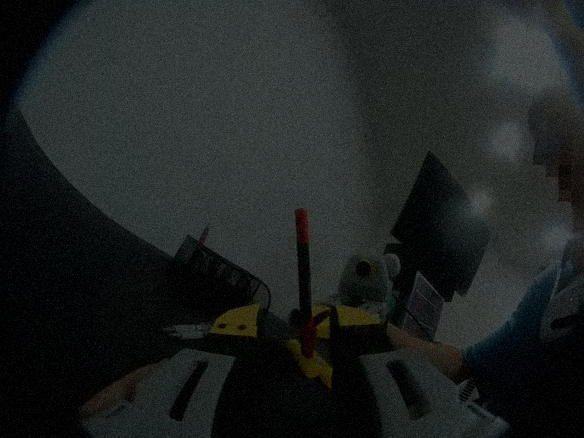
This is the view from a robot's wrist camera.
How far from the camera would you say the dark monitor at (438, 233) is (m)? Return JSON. {"estimate_m": 0.574}
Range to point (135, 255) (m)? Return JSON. {"estimate_m": 0.276}
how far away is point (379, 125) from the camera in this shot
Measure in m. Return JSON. {"estimate_m": 1.579}
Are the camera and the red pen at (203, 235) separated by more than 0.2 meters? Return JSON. {"estimate": true}
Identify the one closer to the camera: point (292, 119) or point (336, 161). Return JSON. {"estimate": "point (292, 119)"}
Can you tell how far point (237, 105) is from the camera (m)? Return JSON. {"estimate_m": 0.555}
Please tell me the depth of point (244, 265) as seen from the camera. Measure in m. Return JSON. {"estimate_m": 0.785}
